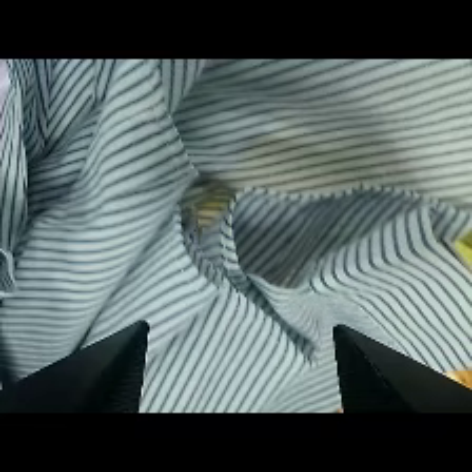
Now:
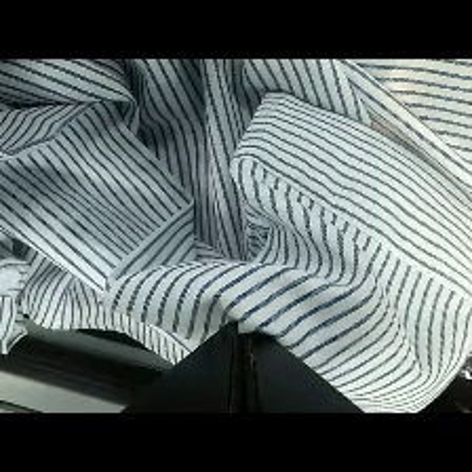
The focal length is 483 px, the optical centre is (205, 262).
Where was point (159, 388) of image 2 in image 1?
on the gripper
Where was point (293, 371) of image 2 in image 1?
on the gripper
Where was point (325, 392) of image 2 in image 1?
on the gripper
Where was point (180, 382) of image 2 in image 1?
on the gripper
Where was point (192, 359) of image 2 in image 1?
on the gripper
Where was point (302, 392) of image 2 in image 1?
on the gripper
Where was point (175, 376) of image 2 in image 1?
on the gripper
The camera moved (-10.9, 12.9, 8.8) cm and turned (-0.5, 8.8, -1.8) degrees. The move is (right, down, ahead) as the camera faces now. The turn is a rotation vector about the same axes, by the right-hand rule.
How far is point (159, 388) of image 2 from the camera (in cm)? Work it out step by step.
Match in image 1: it moves with the camera, so can't triangulate
Estimated depth ≈ 11.3 cm
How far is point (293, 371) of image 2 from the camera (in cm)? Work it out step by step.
Match in image 1: it moves with the camera, so can't triangulate
Estimated depth ≈ 12.2 cm
